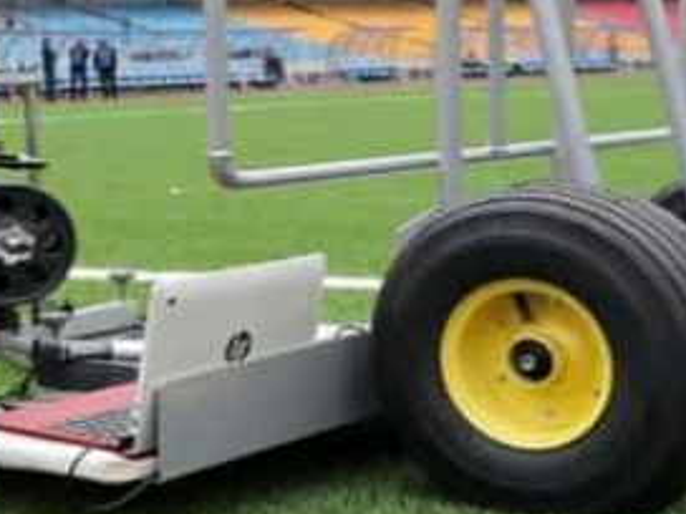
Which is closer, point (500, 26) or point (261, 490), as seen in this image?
point (261, 490)

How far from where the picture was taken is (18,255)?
3.73 meters

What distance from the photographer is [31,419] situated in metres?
2.55

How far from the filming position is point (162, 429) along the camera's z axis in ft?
7.56

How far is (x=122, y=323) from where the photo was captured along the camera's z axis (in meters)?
3.78

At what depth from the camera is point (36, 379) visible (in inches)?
136

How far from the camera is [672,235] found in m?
2.30

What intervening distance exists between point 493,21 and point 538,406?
3.06 ft

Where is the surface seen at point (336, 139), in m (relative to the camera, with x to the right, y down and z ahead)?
(-0.06, -1.02, 14.65)

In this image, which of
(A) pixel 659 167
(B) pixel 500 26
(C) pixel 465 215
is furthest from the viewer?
(A) pixel 659 167

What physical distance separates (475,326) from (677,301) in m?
0.32

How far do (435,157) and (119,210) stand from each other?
17.4 ft

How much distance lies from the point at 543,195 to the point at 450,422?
36cm

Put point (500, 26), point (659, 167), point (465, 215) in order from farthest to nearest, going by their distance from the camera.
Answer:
point (659, 167), point (500, 26), point (465, 215)

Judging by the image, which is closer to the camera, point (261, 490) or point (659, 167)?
point (261, 490)

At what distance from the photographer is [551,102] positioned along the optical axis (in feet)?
8.81

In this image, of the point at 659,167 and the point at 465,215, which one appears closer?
the point at 465,215

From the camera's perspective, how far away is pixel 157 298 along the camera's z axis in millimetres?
2263

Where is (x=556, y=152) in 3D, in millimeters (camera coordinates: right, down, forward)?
(386, -193, 3111)

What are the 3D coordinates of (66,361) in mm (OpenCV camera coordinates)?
(-559, 213, 3375)

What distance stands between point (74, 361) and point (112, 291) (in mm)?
1795

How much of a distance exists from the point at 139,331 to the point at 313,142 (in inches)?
416

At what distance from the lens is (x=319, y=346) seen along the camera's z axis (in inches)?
101
